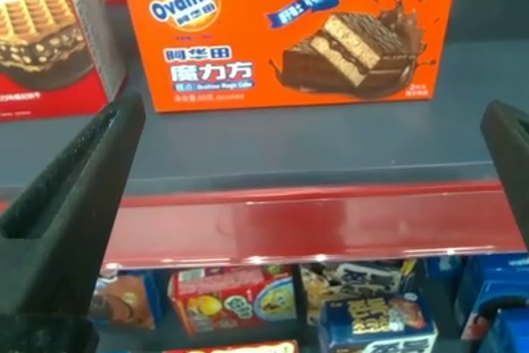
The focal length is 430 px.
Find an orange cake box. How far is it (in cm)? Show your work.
Location: (292, 9)
Edges: (133, 20), (450, 4)
Size in pixels = √((450 − 133)² + (20 − 4)²) = 317 px
Physical size ≈ 17.2 cm
Distance from the camera = focal length × physical size / size in pixels = 430 × 17.2 / 317 = 23.3 cm
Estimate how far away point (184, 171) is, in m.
0.230
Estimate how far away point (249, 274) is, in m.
0.549
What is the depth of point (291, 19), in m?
0.237
